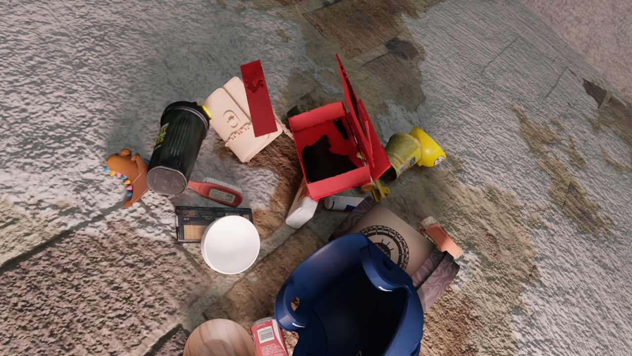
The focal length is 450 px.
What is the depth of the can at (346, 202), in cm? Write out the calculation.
Edge pixels: (323, 199), (361, 202)
Physical span ≈ 8.5 cm
Span in the image = √((361 − 323)² + (202 − 199)²) = 38 px
Distance = focal length × physical span / span in the image = 450 × 8.5 / 38 = 100.7 cm
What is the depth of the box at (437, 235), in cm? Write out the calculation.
Edge pixels: (421, 220), (459, 257)
Physical span ≈ 11.9 cm
Span in the image = √((459 − 421)² + (257 − 220)²) = 53 px
Distance = focal length × physical span / span in the image = 450 × 11.9 / 53 = 101.0 cm
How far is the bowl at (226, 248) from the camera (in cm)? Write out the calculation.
Edge pixels: (200, 244), (260, 244)
Physical span ≈ 10.9 cm
Span in the image = 260 − 200 = 60 px
Distance = focal length × physical span / span in the image = 450 × 10.9 / 60 = 81.8 cm
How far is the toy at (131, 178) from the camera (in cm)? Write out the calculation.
Edge pixels: (121, 150), (140, 198)
Physical span ≈ 9.5 cm
Span in the image = √((140 − 121)² + (198 − 150)²) = 52 px
Distance = focal length × physical span / span in the image = 450 × 9.5 / 52 = 82.2 cm
